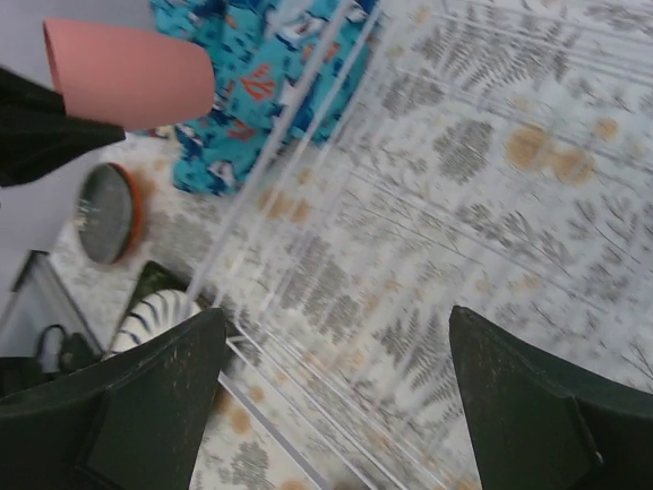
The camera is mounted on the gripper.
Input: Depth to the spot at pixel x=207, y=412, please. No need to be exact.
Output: It's 13 cm away.
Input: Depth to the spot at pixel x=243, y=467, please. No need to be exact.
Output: It's 49 cm away.
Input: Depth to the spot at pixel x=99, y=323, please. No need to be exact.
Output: It's 68 cm away.
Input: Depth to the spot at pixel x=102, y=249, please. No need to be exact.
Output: It's 66 cm away.
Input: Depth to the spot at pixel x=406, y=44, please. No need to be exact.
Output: It's 47 cm away.
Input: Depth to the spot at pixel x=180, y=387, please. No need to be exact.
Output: It's 11 cm away.
